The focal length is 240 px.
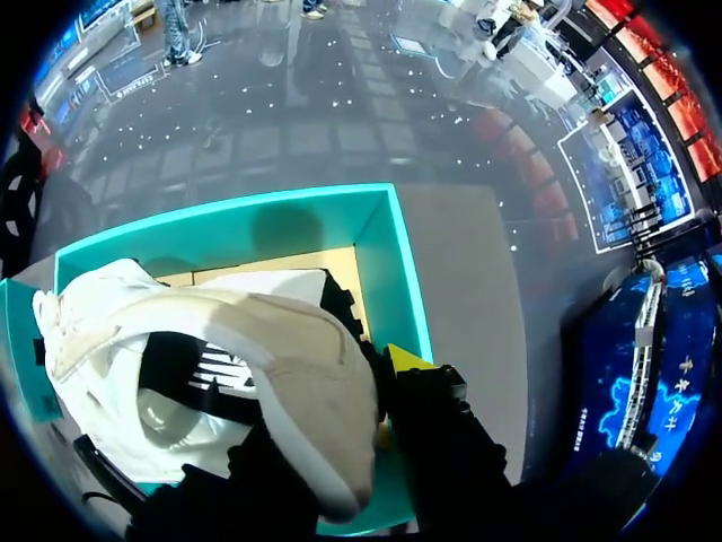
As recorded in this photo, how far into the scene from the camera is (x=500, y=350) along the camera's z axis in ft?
1.09

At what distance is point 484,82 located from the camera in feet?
1.74

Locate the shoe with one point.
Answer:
[226, 350]

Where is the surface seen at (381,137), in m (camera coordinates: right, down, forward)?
(0.026, -0.206, 0.364)

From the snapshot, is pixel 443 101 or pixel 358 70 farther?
pixel 443 101

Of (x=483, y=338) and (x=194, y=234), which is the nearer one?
(x=194, y=234)

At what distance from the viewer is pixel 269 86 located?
1.108 feet

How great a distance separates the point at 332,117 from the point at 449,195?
0.777ft

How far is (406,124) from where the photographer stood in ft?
1.27

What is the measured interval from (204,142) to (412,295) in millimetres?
383

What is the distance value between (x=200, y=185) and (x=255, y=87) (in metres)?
0.23

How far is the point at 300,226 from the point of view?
0.20 meters

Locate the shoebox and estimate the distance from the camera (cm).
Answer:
(384, 260), 20.4 cm

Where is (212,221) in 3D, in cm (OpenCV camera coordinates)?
(-11.7, -2.9, 15.4)

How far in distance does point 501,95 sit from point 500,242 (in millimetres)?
556

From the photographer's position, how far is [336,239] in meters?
0.26

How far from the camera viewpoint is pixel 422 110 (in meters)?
0.41

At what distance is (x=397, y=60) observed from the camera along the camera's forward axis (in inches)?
17.45

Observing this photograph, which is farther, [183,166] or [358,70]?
[358,70]
